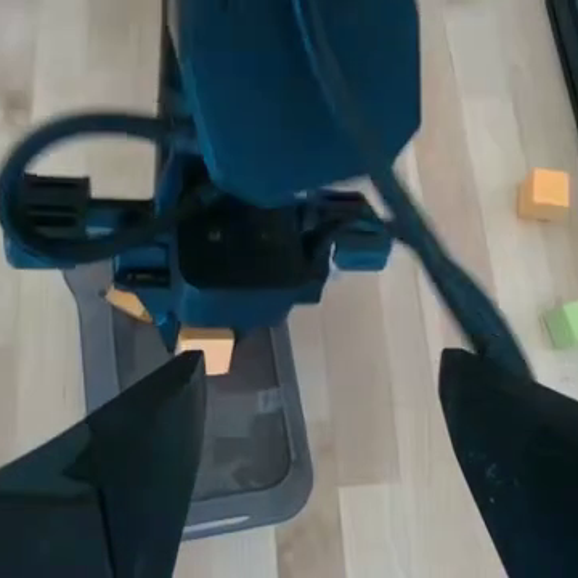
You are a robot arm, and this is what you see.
To land on the light green cube near (x=575, y=321), should the small tan block near (x=543, y=199) move up or down on screen?
down
With the light green cube near (x=575, y=321) held fixed, is a leftward move what the gripper needs to line up with it?
No.
In terms of horizontal position, does the small tan block near (x=543, y=199) sit left of the gripper?
No.
